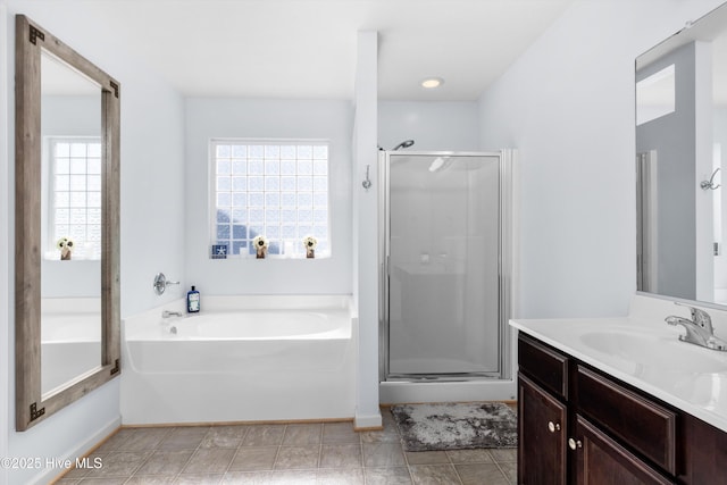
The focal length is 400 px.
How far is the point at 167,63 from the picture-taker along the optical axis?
2863mm

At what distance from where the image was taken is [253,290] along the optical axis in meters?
3.62

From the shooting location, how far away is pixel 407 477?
6.49 ft

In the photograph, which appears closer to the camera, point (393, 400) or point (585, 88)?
point (585, 88)

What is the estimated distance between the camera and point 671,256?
1.53 meters

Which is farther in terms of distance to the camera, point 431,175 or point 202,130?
point 202,130

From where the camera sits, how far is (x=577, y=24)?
6.89 feet

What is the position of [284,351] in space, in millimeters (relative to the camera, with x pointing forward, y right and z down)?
(2568, -511, 706)

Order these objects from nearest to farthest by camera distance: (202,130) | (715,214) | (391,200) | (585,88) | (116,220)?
1. (715,214)
2. (585,88)
3. (116,220)
4. (391,200)
5. (202,130)

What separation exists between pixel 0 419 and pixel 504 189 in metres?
3.03

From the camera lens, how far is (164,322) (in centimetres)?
303

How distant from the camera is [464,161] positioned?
2893mm

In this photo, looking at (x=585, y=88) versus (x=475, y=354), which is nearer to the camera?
(x=585, y=88)

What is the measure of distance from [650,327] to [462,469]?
45.1 inches

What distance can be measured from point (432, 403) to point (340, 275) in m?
1.38

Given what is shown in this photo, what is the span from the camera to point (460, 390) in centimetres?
287

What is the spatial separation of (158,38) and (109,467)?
2513mm

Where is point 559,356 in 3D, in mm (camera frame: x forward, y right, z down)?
(1359, 671, 389)

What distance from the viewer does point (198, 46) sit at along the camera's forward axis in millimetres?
2605

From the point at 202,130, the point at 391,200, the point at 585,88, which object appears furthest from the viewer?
the point at 202,130

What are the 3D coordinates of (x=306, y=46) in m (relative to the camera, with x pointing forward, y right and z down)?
(2.62, -0.38, -1.30)

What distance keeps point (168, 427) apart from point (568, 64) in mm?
3236

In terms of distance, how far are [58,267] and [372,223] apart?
1.67 meters
